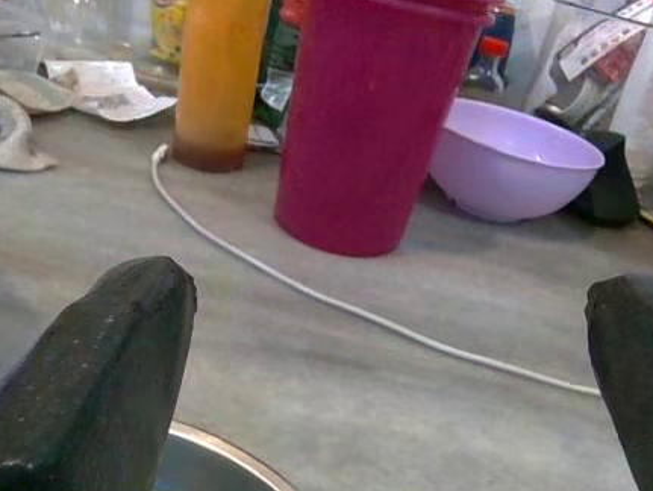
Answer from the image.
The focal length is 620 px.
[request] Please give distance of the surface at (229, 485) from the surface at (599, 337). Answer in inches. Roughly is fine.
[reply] 4
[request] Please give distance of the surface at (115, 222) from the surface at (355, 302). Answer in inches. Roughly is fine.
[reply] 5
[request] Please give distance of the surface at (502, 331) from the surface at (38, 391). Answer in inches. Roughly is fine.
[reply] 12
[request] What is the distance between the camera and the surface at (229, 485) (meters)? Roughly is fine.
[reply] 0.17
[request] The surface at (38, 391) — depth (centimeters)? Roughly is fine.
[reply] 6
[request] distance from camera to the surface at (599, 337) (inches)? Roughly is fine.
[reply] 4
